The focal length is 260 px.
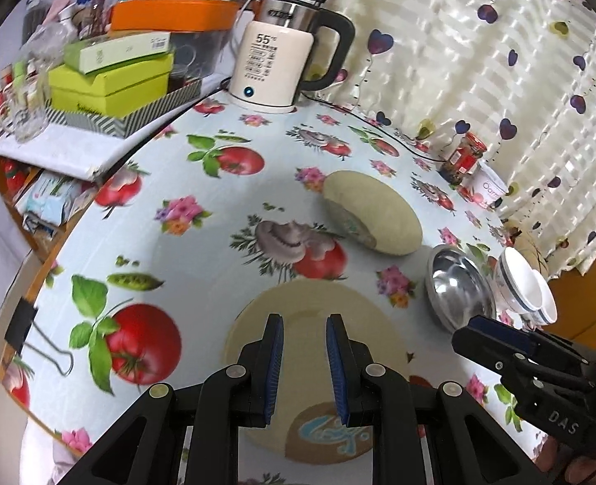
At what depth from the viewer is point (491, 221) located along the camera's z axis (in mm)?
513

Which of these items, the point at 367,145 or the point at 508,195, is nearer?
the point at 367,145

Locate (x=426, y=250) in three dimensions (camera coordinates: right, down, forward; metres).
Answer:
(0.182, 0.010, 0.329)

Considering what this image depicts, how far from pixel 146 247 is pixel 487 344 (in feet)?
0.916

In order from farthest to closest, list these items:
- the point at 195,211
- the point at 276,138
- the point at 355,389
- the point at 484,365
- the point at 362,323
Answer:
the point at 276,138, the point at 195,211, the point at 362,323, the point at 484,365, the point at 355,389

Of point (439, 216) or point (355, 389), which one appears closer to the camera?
point (355, 389)

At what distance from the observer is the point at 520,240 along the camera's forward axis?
23.47 inches

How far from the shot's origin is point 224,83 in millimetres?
491

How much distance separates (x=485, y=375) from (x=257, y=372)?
31.9cm

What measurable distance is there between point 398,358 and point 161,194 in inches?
11.40

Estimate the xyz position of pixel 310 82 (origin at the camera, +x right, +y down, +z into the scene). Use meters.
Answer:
(0.023, -0.313, 0.425)

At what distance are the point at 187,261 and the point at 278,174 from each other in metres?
0.172

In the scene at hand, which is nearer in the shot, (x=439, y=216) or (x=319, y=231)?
(x=319, y=231)

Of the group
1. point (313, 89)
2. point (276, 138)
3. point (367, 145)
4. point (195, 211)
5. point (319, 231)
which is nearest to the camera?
point (195, 211)

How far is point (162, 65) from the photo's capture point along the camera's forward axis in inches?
12.20

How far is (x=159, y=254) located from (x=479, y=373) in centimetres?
38.2

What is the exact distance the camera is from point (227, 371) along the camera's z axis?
0.248ft

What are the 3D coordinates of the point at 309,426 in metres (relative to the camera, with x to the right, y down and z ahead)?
(0.008, 0.128, 0.144)

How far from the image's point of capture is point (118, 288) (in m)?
0.176

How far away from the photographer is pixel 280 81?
15.72 inches

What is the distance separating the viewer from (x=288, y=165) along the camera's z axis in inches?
13.66

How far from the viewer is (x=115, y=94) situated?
26.0 centimetres

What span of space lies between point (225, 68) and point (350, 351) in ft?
2.401
